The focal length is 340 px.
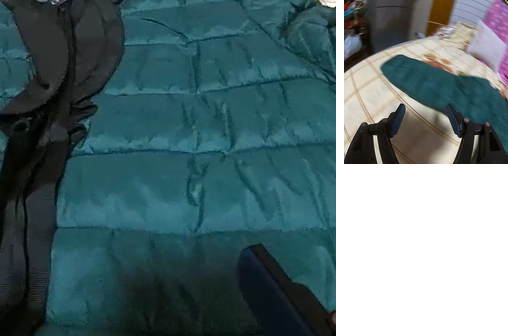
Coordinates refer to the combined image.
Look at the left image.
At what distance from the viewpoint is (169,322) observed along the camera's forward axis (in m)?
0.133

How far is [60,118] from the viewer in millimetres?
196

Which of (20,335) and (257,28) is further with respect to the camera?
(257,28)

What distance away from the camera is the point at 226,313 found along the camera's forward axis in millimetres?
134

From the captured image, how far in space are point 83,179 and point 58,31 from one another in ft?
0.467

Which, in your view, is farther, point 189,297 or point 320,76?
point 320,76

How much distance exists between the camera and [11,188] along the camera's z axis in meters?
0.165

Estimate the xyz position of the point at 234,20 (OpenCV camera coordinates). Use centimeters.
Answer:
(5.8, -11.5, 24.7)

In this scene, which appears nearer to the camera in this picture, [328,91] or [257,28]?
[328,91]

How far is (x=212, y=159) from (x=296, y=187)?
0.049 metres

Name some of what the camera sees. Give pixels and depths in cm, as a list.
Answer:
- dark green quilted puffer jacket [193, 126]: 19.8 cm

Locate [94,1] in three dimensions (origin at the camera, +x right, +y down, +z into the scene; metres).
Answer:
(-0.060, -0.147, 0.267)

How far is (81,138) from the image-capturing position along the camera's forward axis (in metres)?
0.191

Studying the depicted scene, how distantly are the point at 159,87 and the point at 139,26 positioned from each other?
0.249 feet

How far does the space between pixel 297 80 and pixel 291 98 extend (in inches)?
0.65

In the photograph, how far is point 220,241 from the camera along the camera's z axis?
154 millimetres

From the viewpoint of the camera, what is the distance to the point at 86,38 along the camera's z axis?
24.1cm

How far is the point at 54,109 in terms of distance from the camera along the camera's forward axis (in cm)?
20.0
